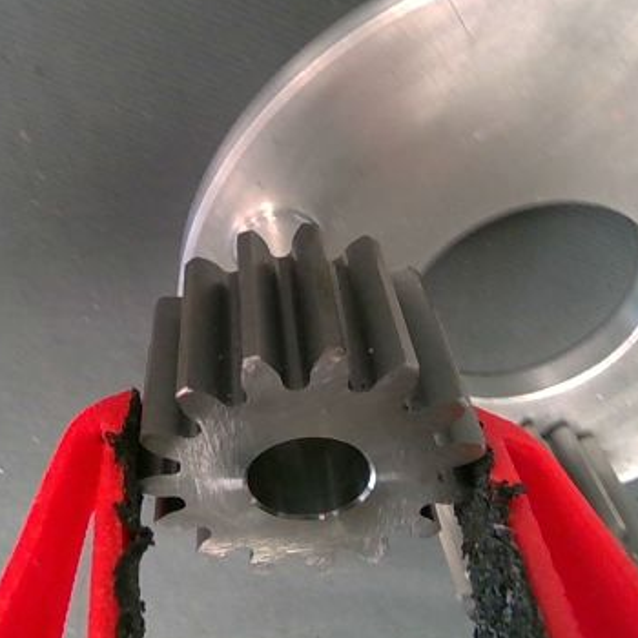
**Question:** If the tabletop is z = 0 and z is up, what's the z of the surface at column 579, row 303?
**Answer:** 0 in

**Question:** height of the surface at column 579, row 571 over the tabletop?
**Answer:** 3 in

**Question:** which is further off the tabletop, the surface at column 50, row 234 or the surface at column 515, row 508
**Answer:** the surface at column 515, row 508

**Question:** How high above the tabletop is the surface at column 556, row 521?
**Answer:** 3 in

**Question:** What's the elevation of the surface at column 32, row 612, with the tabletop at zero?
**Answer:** 3 in

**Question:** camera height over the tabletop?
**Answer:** 4 in

